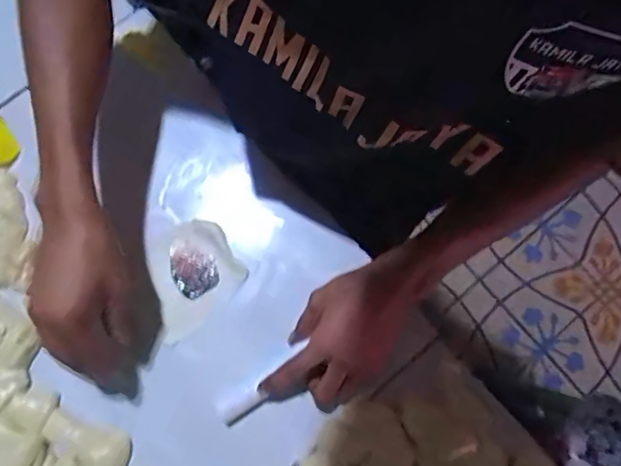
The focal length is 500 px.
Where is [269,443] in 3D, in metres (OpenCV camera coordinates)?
(-0.039, 0.202, 0.476)

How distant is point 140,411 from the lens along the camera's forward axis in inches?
18.67

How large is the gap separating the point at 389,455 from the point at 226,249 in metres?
0.255

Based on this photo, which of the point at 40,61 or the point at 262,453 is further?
the point at 262,453

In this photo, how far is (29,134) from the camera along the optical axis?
0.529 metres

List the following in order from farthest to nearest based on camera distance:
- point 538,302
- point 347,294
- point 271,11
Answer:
point 538,302 > point 347,294 > point 271,11

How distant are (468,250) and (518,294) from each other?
1.134m

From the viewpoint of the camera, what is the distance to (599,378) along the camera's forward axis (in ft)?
4.544

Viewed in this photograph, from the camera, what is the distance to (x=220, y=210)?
1.713ft

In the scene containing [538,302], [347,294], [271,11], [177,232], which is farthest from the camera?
[538,302]

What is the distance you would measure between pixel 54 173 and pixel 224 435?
0.286 meters

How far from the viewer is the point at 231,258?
20.32 inches

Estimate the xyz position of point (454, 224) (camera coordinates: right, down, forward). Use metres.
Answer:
(0.123, -0.007, 0.435)

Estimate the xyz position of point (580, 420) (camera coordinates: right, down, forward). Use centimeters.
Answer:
(33.2, 23.2, 63.2)

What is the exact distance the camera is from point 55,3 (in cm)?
37.4

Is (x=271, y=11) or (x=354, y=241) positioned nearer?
(x=271, y=11)

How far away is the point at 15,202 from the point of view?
506mm

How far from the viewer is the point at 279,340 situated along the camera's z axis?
1.632 feet

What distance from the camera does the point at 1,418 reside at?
451 mm

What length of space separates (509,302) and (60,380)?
1.282 metres

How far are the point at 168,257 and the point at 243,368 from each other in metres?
0.136

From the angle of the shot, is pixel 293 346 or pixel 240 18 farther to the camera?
pixel 293 346

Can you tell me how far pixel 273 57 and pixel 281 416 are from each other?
32.9cm
